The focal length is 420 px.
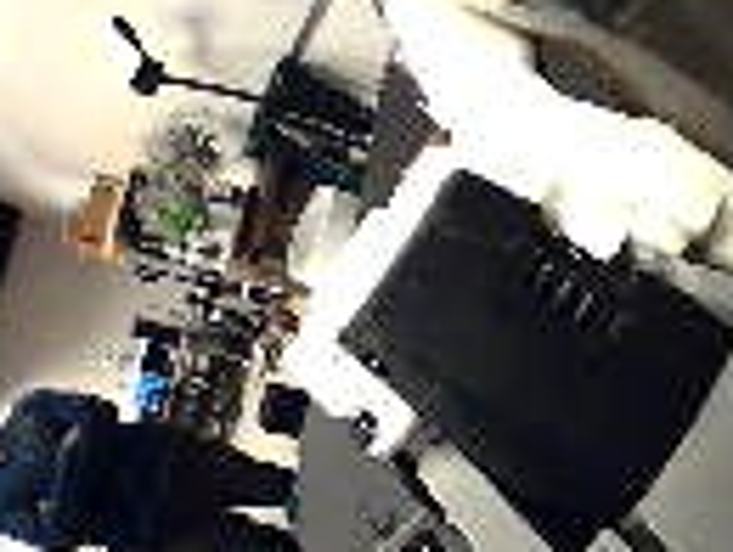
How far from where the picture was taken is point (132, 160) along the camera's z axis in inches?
86.10

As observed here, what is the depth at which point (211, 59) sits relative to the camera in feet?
3.539

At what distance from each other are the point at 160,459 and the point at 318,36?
1.231 metres

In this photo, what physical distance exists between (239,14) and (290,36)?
13.4cm

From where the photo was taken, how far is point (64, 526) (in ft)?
2.841

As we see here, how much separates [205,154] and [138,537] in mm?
1292

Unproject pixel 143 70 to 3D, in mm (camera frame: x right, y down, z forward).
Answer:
(-532, -538, 935)

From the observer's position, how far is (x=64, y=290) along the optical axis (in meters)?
5.904

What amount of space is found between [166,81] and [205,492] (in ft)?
3.998

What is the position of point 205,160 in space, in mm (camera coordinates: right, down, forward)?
(-548, -418, 1432)

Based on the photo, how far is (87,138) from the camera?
185.7 cm

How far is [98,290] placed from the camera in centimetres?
609.9

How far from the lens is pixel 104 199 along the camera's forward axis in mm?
2367

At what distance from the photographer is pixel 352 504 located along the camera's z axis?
48.7 cm

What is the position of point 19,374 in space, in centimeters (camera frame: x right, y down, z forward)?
(-559.9, 172.5, 551.5)

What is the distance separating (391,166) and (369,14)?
40.7 centimetres

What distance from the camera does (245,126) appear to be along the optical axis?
152.9 centimetres
